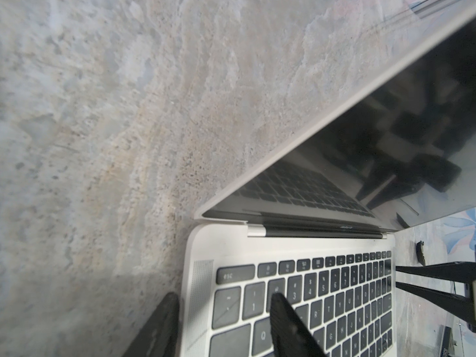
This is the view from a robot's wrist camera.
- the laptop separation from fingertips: 9 centimetres
